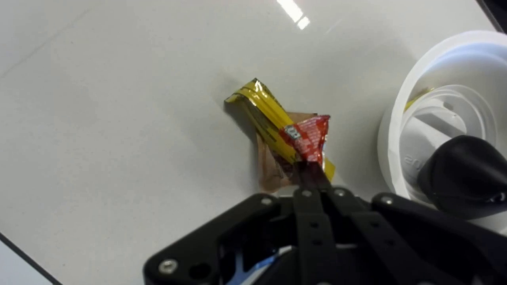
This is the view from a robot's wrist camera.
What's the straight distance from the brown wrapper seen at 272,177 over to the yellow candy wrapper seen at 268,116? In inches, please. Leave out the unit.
1.7
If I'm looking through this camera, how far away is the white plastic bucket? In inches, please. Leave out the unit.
8.1
